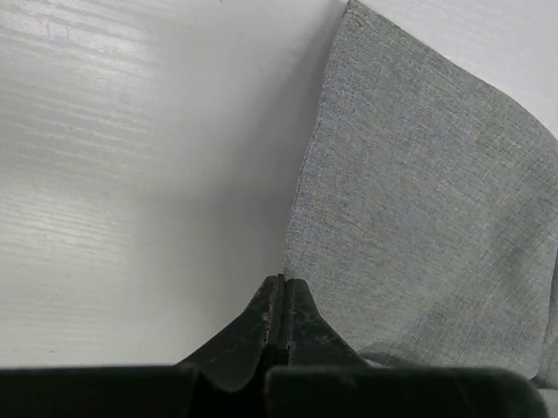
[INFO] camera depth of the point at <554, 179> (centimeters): 21.7
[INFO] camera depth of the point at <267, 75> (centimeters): 18.9
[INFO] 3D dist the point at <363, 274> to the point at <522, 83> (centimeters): 11.9
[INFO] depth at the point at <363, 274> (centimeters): 21.6
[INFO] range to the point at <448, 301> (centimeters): 23.0
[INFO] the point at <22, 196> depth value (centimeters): 18.8
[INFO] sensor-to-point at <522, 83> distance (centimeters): 20.9
